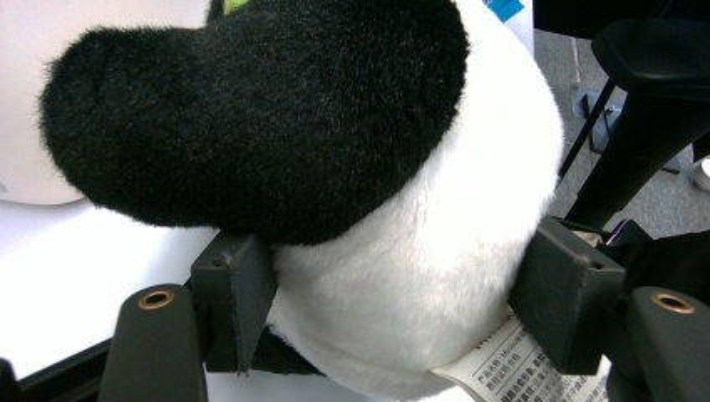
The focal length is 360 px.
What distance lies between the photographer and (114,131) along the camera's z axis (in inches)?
2.45

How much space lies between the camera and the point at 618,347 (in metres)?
0.06

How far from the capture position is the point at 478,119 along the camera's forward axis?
0.07 metres

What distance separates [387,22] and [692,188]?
154.4 centimetres

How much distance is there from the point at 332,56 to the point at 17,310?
0.23m

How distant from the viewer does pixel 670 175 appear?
1182 mm

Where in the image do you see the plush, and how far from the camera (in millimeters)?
[402, 218], 73 millimeters

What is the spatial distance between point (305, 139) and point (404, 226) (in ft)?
0.09

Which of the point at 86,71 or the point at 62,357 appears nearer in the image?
the point at 86,71

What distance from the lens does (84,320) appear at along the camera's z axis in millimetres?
187

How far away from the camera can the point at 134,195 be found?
0.07 m

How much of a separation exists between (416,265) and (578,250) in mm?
31

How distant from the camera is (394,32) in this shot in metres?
0.06

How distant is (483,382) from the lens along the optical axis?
0.08m

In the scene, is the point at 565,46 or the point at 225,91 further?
the point at 565,46

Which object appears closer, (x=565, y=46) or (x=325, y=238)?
(x=325, y=238)

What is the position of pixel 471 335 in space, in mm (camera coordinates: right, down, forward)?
(27, 31, 83)

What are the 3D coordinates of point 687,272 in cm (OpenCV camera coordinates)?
(27.7, 5.9, 29.8)

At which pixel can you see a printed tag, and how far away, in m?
(518, 369), 0.078 m
